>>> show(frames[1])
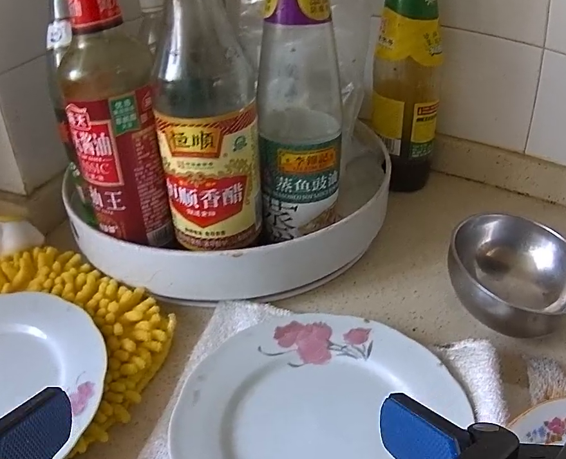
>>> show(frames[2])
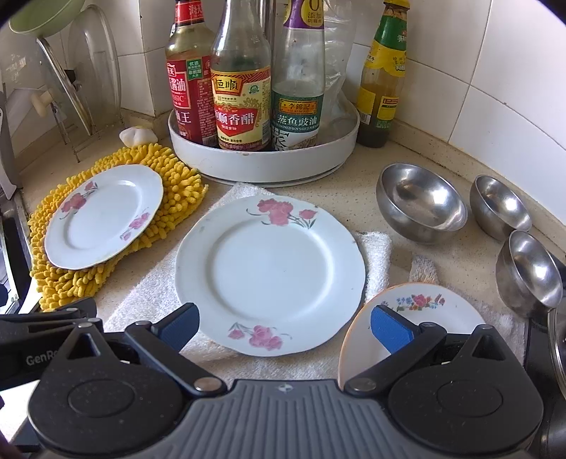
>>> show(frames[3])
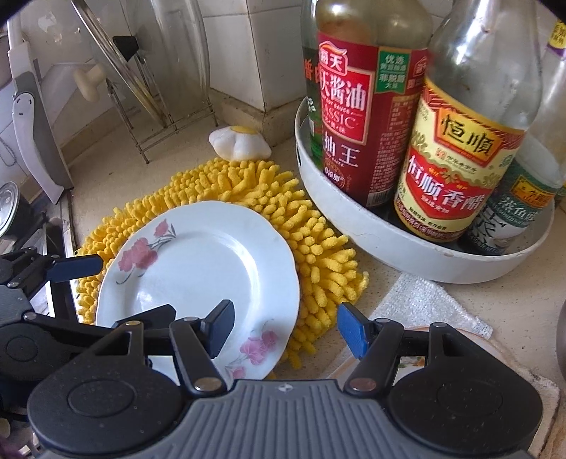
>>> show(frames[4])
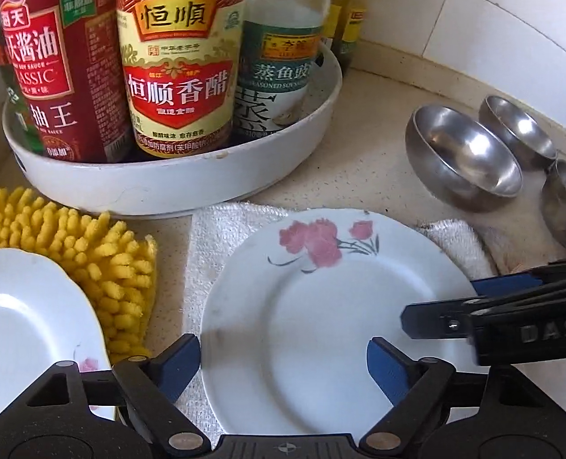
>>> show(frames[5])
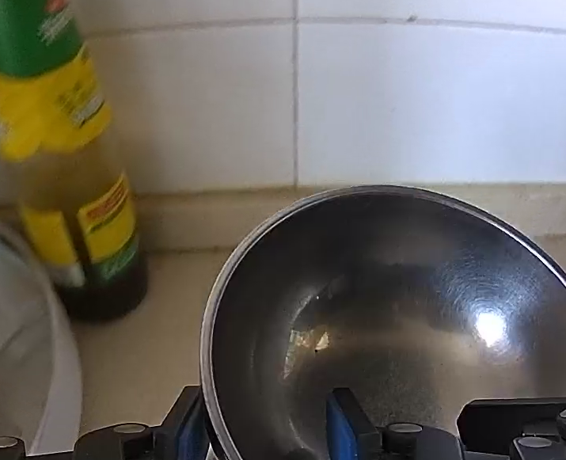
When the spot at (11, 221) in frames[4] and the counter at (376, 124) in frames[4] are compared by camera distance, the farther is the counter at (376, 124) in frames[4].
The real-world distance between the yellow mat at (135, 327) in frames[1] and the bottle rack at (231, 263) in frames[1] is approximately 0.081 m.
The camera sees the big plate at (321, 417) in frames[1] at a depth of 0.265 m.
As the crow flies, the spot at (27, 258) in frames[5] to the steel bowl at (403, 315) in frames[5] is 0.251 m.
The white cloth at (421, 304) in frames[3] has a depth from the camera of 0.183 m.
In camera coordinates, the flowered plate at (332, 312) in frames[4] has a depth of 0.183 m.
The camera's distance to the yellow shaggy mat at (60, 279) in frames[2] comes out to 0.205 m.
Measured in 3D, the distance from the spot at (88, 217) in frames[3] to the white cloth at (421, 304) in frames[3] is 0.396 m.
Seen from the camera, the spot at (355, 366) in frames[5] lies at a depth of 0.161 m.
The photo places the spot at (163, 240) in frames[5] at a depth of 0.419 m.
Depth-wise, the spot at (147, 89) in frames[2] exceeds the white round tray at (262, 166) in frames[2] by 0.054 m.
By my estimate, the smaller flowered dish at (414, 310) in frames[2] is 0.212 m from the camera.
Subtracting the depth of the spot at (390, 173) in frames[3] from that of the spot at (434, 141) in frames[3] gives -0.054 m.
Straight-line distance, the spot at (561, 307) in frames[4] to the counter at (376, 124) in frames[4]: 0.279 m.
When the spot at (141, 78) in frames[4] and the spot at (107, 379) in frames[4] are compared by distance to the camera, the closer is the spot at (107, 379) in frames[4].
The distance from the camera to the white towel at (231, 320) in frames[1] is 0.336 m.
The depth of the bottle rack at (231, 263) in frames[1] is 0.319 m.
